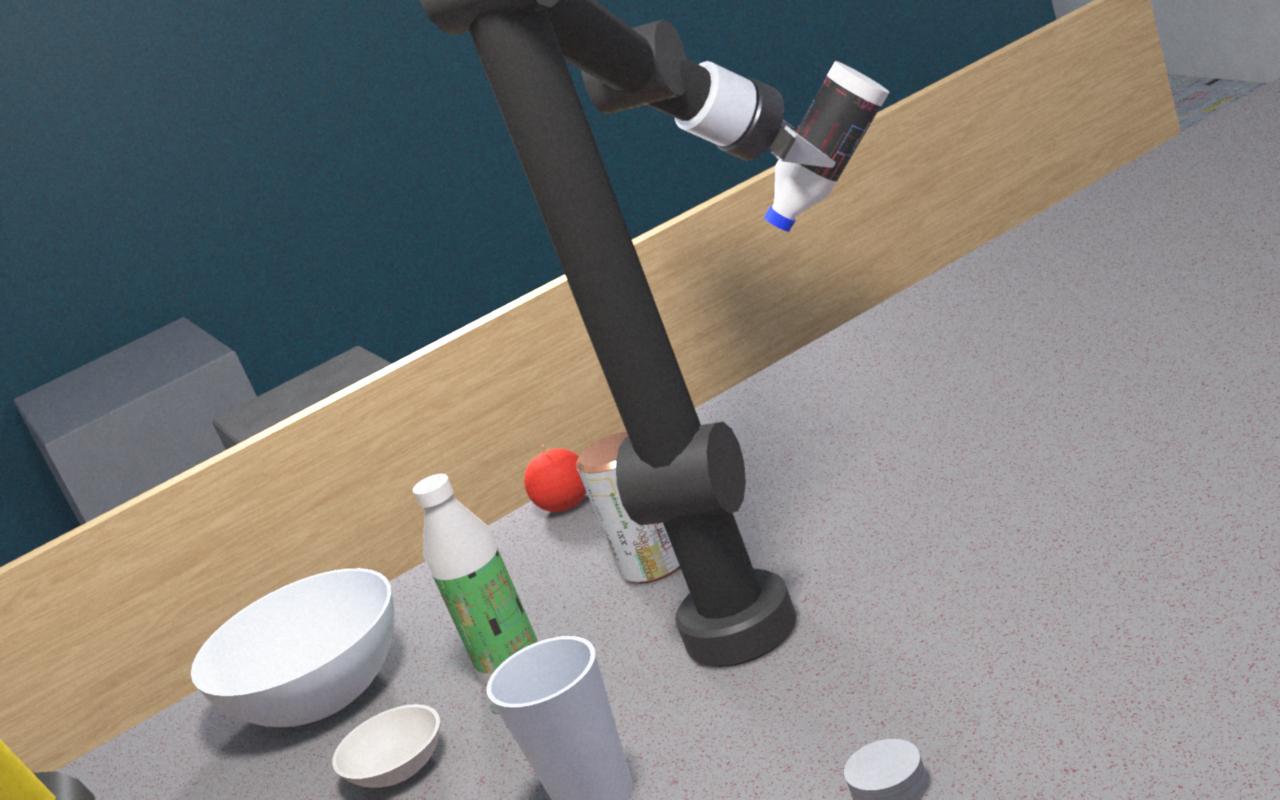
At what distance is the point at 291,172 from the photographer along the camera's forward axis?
14.527ft

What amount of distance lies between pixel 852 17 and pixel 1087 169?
275.7cm

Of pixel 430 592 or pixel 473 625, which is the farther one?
pixel 430 592

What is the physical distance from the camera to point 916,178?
7.205ft

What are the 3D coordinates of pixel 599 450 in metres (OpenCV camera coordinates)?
(-0.035, 0.044, 1.480)

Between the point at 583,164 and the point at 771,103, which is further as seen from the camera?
the point at 771,103

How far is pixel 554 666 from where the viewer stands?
1233mm

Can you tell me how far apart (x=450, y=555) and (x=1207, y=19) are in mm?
3847

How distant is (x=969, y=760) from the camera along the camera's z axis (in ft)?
3.699

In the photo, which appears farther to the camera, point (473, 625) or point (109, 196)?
point (109, 196)

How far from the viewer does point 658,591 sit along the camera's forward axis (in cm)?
147.7

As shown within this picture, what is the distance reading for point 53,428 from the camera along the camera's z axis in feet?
12.534

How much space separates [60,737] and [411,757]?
68.1cm

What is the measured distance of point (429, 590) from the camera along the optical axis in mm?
1633

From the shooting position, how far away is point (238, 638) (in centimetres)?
155.2

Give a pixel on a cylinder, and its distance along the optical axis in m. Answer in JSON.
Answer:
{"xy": [886, 772], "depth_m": 1.112}

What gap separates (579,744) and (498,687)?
75 mm

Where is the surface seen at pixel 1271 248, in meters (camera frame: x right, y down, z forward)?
(0.623, -0.149, 1.670)
